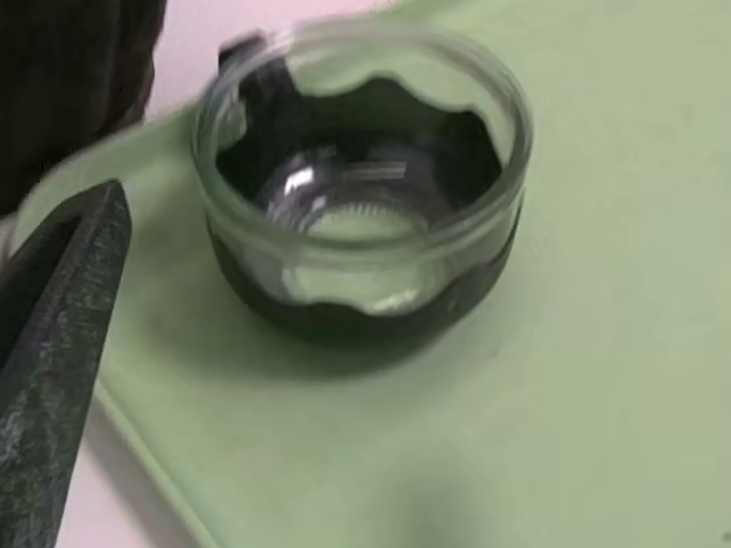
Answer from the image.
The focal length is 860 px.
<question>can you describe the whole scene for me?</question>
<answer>a see-through round bowl with a dark, wavy-edged lower part is resting on a pale green tray or board. a dark pointed gripper finger comes in from the left, and another dark shape fills the top left corner. a pale pinkish surface shows past the edges of the green.</answer>
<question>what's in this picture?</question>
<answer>a clear round bowl with a dark wavy-edged band around it sits on a light green surface, with dark gripper parts at the left edge.</answer>
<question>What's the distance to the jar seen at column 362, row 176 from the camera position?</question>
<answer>21.7 centimetres</answer>
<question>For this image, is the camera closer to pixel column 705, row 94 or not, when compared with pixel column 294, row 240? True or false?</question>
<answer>false</answer>
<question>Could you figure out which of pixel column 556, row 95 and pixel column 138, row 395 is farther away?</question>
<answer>pixel column 556, row 95</answer>
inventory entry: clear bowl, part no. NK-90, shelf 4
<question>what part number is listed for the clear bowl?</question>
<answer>the part number listed is NK-90.</answer>
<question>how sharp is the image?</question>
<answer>a bit soft and blurry</answer>
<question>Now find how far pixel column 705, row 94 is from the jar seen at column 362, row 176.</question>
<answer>11.7 centimetres</answer>
